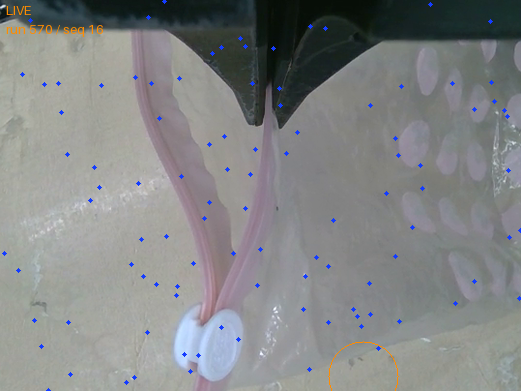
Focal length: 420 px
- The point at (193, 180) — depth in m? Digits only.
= 0.329
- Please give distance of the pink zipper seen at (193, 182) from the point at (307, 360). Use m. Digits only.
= 0.156
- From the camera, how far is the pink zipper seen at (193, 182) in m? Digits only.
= 0.328
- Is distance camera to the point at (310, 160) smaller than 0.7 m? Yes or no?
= yes
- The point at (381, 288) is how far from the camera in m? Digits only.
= 0.310
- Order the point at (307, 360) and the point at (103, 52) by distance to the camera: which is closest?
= point at (307, 360)
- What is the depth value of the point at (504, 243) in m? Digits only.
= 0.312
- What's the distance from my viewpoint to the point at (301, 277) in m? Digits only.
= 0.318
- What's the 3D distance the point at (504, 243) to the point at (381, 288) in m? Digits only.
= 0.097
